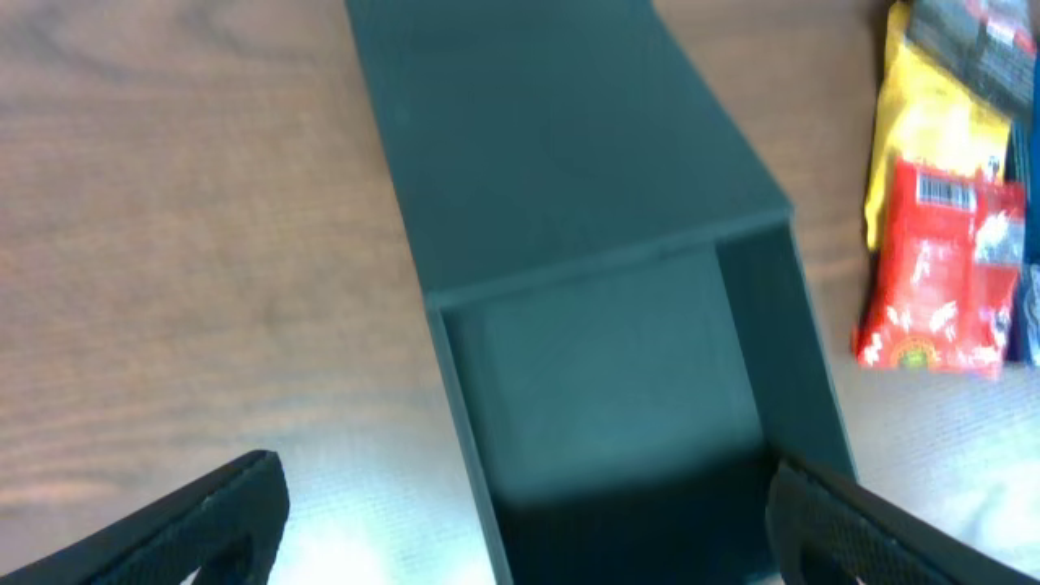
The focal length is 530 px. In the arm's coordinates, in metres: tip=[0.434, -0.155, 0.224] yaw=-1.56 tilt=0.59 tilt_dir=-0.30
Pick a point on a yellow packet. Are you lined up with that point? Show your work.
Yellow packet: at (940, 129)
Going straight down, the gripper lands at: (453, 397)
Error right in the image ≈ 0.331 m
Error up in the image ≈ 0.176 m
Image right, in the arm's axes = (cos(yaw), sin(yaw)) = (cos(-1.56), sin(-1.56)) = (0.011, -1.000)
Image up, in the arm's axes = (-sin(yaw), cos(yaw)) = (1.000, 0.011)
Move = error right · image right + error up · image up = 0.331 · (0.011, -1.000) + 0.176 · (1.000, 0.011) = (0.180, -0.329) m
Target = tip + move = (0.434, -0.155) + (0.180, -0.329) = (0.614, -0.484) m
Distance to move = √(0.180² + (-0.329)²) = 0.375 m
Lined up (within 0.02 m)? 0.375 ≥ 0.02, so no
